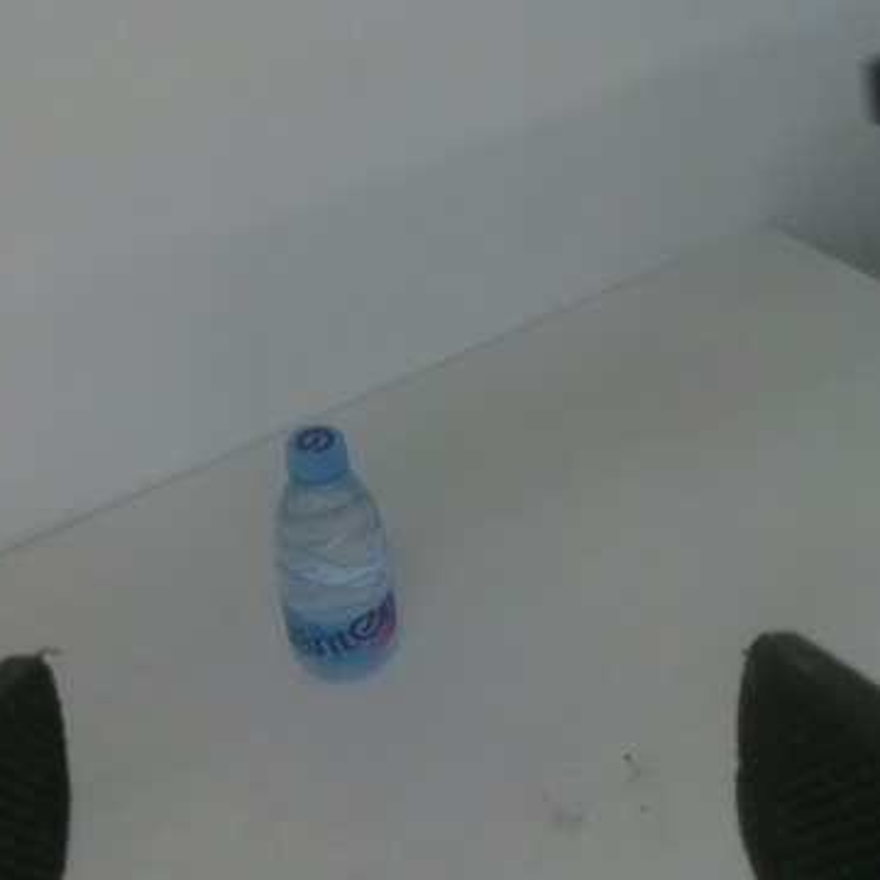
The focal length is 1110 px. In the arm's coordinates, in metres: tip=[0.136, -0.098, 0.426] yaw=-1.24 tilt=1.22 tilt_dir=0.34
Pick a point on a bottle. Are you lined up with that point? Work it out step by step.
Bottle: pixel (331, 539)
Going straight down, the gripper lands: below the image
Error right in the image: about -0.037 m
Error up in the image: about 0.326 m
Image right, in the arm's axes = (cos(yaw), sin(yaw)) = (cos(-1.24), sin(-1.24)) = (0.325, -0.946)
Image up, in the arm's axes = (-sin(yaw), cos(yaw)) = (0.946, 0.325)
Move = error right * image right + error up * image up = -0.037 * (0.325, -0.946) + 0.326 * (0.946, 0.325) = (0.296, 0.141) m
Goal = tip + move = (0.136, -0.098) + (0.296, 0.141) = (0.432, 0.043) m
Length of the move = sqrt(0.296^2 + 0.141^2) = 0.328 m
Lined up (within 0.02 m)? 0.328 >= 0.02, so no
